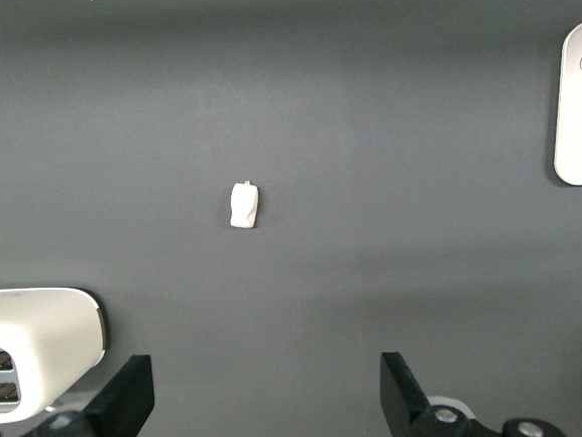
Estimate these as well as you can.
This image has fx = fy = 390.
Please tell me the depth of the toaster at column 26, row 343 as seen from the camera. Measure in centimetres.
Its depth is about 44.6 centimetres.
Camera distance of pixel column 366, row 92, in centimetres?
It's about 56.3 centimetres away.
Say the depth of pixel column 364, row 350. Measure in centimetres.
The depth is 61.0 centimetres.
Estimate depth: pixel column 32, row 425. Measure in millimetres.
The depth is 630 millimetres.
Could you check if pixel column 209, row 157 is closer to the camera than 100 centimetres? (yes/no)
Yes
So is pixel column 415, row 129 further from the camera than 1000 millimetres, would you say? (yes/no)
No
